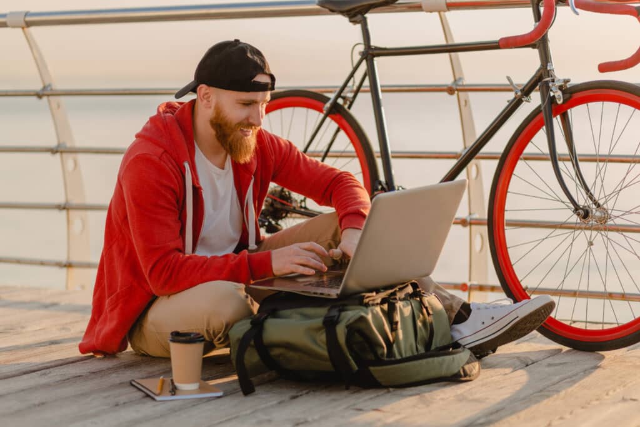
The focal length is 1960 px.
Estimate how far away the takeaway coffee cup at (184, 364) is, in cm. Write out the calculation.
Endpoints: (187, 332), (187, 391)
True span ~ 15.1 cm
Apparent span = 391 - 332 = 59 px
Distance = focal length * true span / apparent span = 1960 * 15.1 / 59 = 501.6 cm
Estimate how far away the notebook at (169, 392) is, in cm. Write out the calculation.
Endpoints: (136, 388), (218, 388)
True span ~ 21.3 cm
Apparent span = 218 - 136 = 82 px
Distance = focal length * true span / apparent span = 1960 * 21.3 / 82 = 509.1 cm
